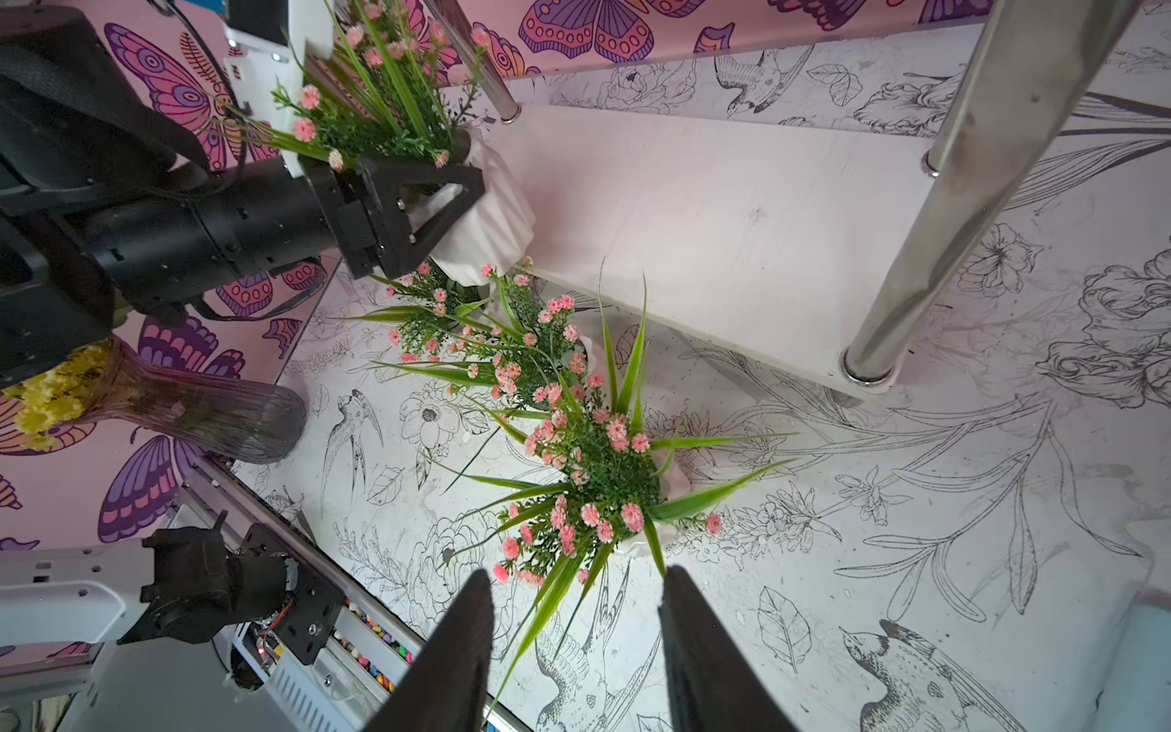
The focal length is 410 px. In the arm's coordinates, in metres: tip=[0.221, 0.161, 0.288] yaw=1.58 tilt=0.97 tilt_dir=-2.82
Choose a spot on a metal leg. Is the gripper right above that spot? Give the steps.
Metal leg: at (1046, 41)
Going straight down, the gripper lands at: (719, 578)
Gap right in the image ≈ 0.126 m
Gap up in the image ≈ 0.118 m
Image right, in the arm's axes = (cos(yaw), sin(yaw)) = (cos(1.58), sin(1.58)) = (-0.009, 1.000)
Image up, in the arm's axes = (-sin(yaw), cos(yaw)) = (-1.000, -0.009)
Move = gap right · image right + gap up · image up = 0.126 · (-0.009, 1.000) + 0.118 · (-1.000, -0.009) = (-0.119, 0.125) m
New position = tip + move = (0.221, 0.161) + (-0.119, 0.125) = (0.102, 0.286) m
Length of the move = √((-0.119)² + 0.125²) = 0.173 m
Lined up (within 0.02 m)? 0.173 ≥ 0.02, so no
